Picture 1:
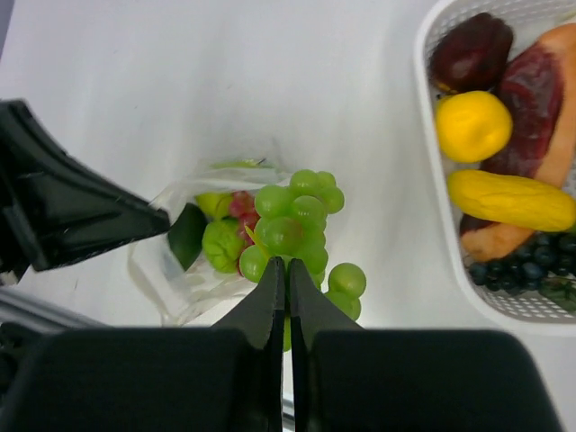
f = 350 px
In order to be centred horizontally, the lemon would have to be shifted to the left.
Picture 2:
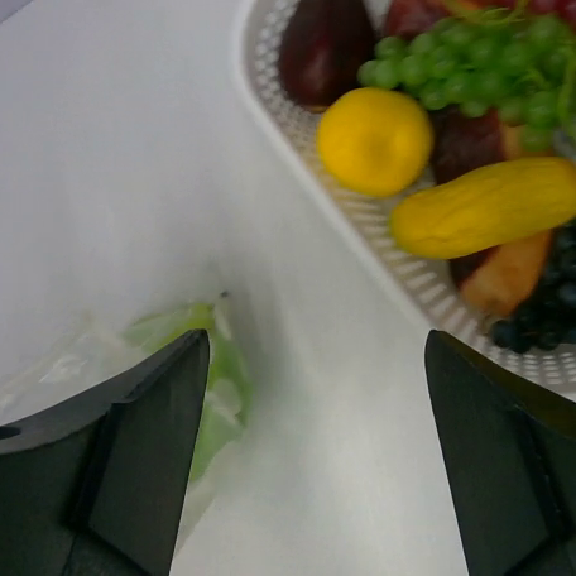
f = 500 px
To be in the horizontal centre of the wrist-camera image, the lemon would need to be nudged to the left.
